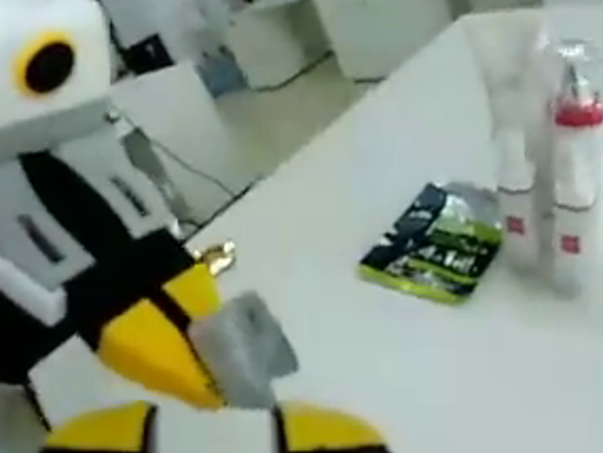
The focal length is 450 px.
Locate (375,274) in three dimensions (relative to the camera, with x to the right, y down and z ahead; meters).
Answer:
(0.066, 0.042, 0.387)

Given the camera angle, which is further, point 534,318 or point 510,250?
point 510,250

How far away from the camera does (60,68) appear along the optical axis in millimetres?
133

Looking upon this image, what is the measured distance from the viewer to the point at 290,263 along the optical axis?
0.451 m

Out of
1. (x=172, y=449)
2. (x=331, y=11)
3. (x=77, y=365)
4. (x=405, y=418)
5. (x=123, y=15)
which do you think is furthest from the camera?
(x=123, y=15)

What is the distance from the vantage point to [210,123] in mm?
2090

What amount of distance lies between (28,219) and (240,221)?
1.388ft

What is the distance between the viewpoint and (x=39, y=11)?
11.7cm

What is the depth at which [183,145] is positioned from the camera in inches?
79.06

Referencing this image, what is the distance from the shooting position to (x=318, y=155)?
2.082 ft

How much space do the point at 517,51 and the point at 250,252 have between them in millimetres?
345

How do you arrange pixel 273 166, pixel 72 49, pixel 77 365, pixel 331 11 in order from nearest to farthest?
pixel 72 49 < pixel 77 365 < pixel 273 166 < pixel 331 11

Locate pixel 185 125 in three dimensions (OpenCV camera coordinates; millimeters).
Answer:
(-540, -475, 1996)

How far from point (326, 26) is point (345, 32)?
15.0 centimetres

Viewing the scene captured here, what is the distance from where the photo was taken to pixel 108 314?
134 millimetres

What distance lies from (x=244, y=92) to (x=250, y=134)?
1.271m

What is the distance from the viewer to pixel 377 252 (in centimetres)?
40.8

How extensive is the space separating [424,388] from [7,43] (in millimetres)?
299

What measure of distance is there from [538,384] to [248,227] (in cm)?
38.2

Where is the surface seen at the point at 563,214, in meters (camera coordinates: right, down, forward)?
(0.174, -0.006, 0.255)

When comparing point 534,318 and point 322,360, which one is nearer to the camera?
point 534,318

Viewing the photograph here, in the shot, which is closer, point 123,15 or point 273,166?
point 273,166

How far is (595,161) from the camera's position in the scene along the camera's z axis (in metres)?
0.243
